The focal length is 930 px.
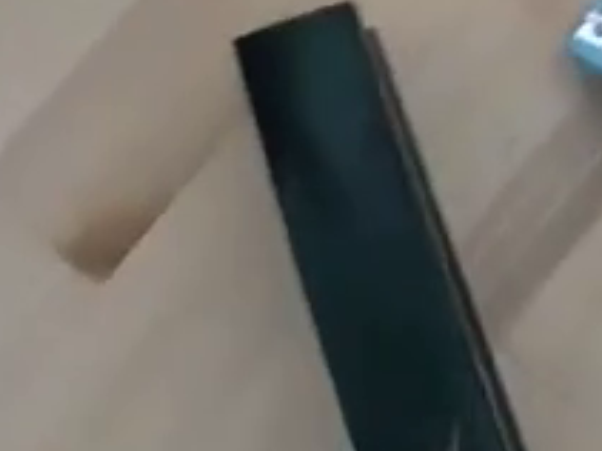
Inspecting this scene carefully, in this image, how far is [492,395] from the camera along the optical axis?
186 mm

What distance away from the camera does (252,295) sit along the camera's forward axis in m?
0.251

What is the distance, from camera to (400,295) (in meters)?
0.193

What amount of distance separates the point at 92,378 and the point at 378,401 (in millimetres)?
96

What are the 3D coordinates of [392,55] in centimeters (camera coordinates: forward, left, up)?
(25.8, -2.6, 4.6)

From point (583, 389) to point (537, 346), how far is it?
16 mm

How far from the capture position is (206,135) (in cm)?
26.4

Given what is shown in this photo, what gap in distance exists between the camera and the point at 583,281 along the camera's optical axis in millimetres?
233

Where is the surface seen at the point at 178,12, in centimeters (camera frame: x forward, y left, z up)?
(27.4, 3.1, 5.8)

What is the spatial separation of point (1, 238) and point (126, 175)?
0.121 feet

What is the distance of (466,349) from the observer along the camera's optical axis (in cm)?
18.7

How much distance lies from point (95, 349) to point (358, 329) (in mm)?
91

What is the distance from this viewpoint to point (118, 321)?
0.258 metres

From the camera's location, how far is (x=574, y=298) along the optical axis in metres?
0.232

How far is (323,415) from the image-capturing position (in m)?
0.240

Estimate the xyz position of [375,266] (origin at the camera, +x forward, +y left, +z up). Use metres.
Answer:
(0.196, -0.016, -0.009)

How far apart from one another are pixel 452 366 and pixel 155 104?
0.124 meters

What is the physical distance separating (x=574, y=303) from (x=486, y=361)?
45 mm
